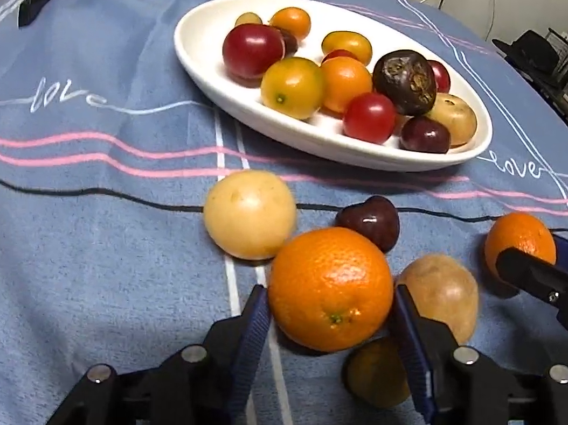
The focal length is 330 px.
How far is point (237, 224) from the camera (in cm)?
12.2
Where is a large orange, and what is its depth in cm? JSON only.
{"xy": [330, 280], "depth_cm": 10.5}
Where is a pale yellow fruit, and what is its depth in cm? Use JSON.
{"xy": [249, 212], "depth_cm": 12.2}
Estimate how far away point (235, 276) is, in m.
0.134
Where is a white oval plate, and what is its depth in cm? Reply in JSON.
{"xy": [198, 37], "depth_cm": 20.7}
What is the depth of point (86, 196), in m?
0.126
